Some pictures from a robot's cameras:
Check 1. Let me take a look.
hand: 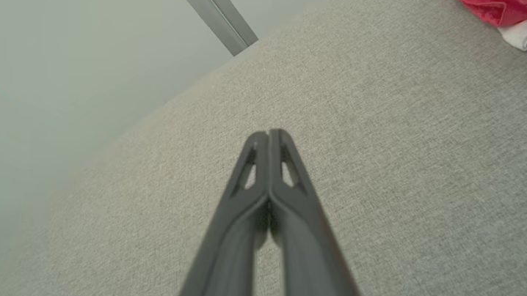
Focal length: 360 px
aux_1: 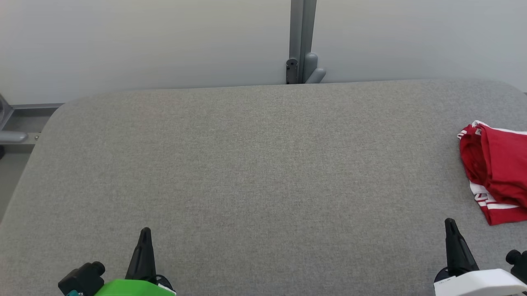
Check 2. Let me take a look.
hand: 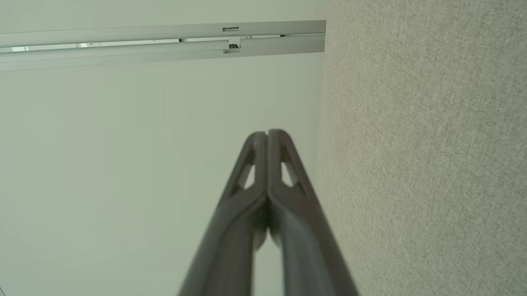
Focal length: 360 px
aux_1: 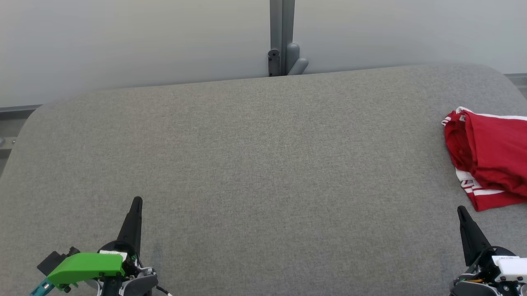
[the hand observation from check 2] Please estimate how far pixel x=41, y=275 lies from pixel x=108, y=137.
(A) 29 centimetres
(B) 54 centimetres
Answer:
(B) 54 centimetres
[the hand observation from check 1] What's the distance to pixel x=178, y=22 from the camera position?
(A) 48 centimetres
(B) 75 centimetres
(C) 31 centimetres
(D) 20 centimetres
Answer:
(B) 75 centimetres
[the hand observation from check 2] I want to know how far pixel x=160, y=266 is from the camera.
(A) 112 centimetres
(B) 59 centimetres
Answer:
(A) 112 centimetres
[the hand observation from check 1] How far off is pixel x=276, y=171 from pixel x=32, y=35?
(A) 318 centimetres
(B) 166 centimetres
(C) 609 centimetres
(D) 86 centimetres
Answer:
(D) 86 centimetres
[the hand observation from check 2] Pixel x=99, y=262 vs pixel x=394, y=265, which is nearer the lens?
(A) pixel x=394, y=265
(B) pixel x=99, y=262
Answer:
(A) pixel x=394, y=265
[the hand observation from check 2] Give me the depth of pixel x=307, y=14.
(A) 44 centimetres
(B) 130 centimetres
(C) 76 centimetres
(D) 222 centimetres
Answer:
(C) 76 centimetres
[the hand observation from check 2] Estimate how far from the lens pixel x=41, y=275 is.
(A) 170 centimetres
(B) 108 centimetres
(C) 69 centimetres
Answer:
(B) 108 centimetres
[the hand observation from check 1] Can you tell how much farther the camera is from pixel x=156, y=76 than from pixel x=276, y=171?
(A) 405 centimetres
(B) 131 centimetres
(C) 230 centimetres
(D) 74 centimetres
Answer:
(D) 74 centimetres
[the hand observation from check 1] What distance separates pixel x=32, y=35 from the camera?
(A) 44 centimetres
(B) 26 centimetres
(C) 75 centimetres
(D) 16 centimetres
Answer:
(C) 75 centimetres
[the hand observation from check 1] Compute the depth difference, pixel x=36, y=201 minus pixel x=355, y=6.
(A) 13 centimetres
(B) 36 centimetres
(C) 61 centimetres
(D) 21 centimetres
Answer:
(D) 21 centimetres
